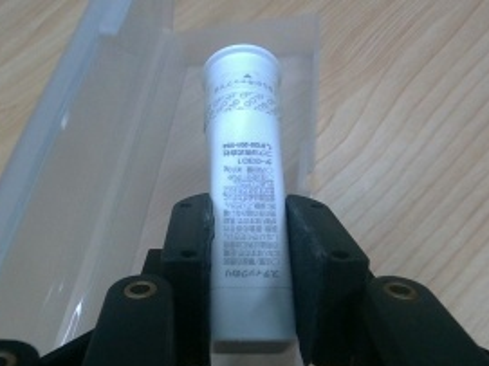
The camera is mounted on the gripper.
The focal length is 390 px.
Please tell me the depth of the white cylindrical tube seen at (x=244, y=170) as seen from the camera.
10.5 centimetres

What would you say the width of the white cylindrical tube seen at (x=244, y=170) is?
1.9 centimetres

